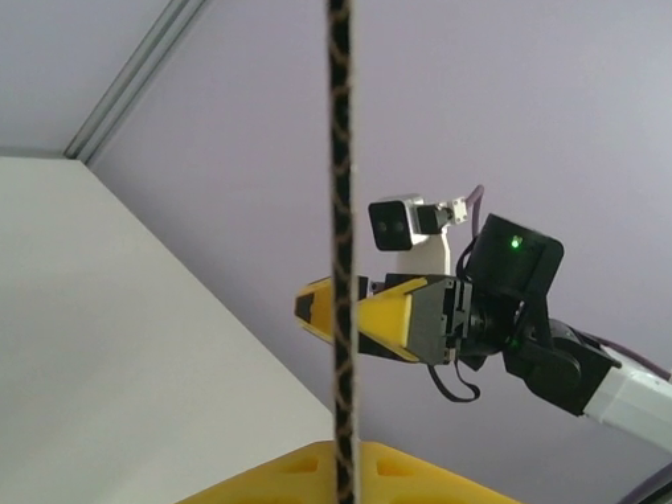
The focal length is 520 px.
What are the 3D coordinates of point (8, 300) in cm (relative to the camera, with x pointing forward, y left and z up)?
(50.9, 32.9, -4.9)

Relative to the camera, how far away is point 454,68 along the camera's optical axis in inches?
28.64

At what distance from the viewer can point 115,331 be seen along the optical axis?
596mm

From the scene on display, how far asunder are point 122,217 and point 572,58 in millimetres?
690

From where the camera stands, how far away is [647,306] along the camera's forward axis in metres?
0.724

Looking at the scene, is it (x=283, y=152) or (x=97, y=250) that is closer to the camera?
(x=97, y=250)

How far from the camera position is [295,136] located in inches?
30.80

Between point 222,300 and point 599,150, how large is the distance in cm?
60.0

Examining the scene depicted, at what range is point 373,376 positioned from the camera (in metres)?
0.833

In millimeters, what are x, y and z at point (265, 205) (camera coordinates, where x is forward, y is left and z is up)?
(808, 110, 71)

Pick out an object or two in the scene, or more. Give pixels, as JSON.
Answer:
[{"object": "sheet", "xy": [339, 160]}]

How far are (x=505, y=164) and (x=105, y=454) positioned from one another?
60.8 centimetres

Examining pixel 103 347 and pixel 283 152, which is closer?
pixel 103 347

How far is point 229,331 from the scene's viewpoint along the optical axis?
0.796 meters

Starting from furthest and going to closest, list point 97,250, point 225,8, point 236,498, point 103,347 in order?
point 225,8
point 97,250
point 103,347
point 236,498

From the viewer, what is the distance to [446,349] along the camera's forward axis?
1.124 feet

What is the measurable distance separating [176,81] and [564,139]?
57.4 centimetres

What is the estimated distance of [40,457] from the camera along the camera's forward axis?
0.408 m
